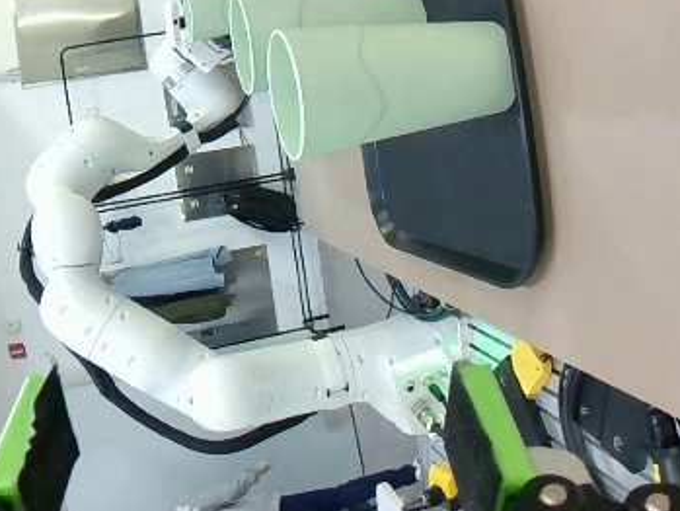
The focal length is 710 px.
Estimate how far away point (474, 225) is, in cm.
55.7
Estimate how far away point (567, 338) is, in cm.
44.3
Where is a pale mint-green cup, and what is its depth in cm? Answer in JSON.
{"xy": [349, 84], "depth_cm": 42.1}
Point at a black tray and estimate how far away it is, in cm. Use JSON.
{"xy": [454, 188], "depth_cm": 58.3}
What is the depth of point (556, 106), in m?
0.420
